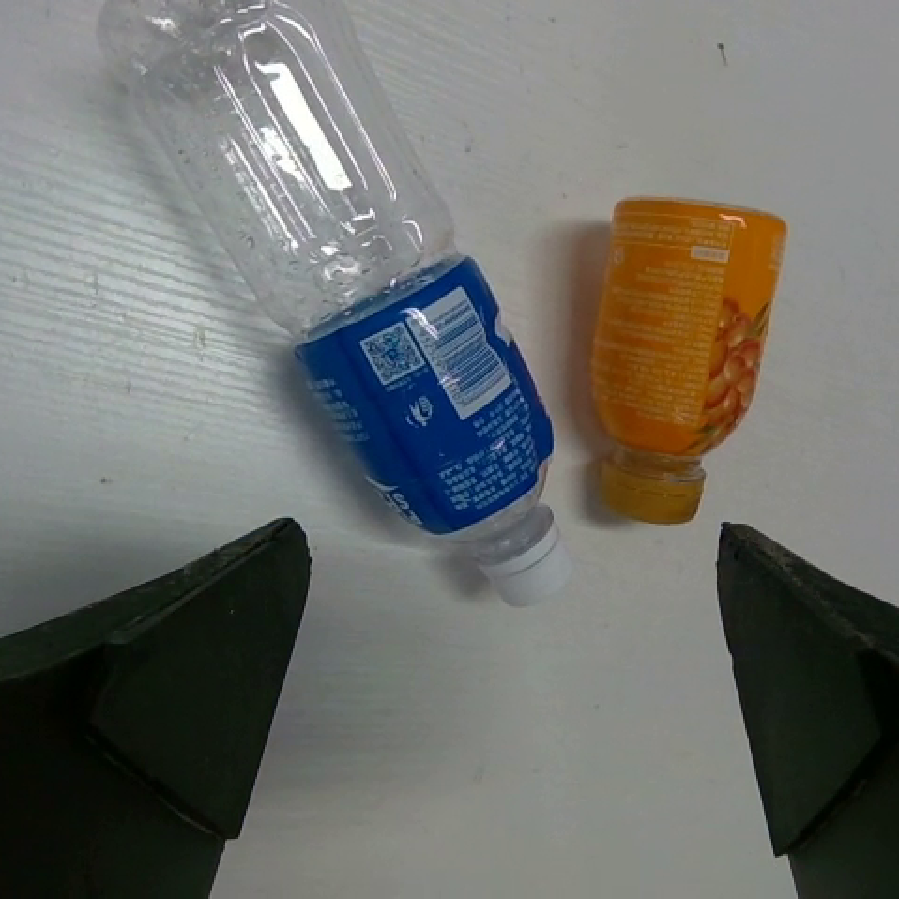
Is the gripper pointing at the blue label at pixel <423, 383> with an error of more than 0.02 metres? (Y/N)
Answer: Y
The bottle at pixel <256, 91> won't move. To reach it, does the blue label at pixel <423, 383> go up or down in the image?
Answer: up
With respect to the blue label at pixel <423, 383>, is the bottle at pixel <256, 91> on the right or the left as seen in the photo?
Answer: left
